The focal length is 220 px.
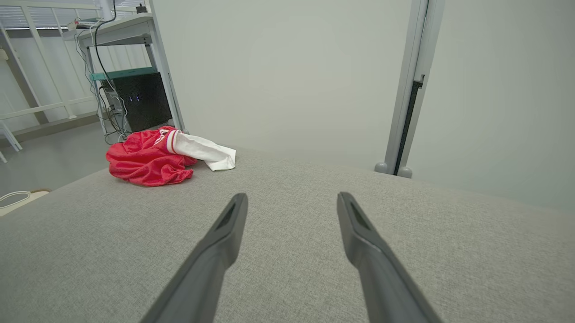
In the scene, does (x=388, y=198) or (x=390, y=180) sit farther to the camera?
(x=390, y=180)

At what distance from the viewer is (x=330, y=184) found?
0.36m

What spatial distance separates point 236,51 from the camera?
0.80 meters

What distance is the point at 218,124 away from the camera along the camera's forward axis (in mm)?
1009

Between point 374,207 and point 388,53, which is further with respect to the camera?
point 388,53

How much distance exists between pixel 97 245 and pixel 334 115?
2.202 feet

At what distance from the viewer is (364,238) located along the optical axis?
3.20 inches

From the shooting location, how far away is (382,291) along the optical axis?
0.07 metres

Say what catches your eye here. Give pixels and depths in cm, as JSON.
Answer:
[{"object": "garment", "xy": [152, 159], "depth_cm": 39.2}]

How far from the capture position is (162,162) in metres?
0.39

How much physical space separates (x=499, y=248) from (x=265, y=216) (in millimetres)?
269

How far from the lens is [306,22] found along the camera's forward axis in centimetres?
64.2

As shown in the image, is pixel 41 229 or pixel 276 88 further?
pixel 276 88

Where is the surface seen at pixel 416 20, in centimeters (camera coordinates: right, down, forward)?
(31.6, -38.8, 52.6)

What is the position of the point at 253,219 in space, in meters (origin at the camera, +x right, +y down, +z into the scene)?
(-0.043, 0.052, 0.289)

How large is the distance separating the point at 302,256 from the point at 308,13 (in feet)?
2.25

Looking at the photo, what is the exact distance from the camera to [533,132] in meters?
0.50

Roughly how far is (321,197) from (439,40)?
20.35 inches
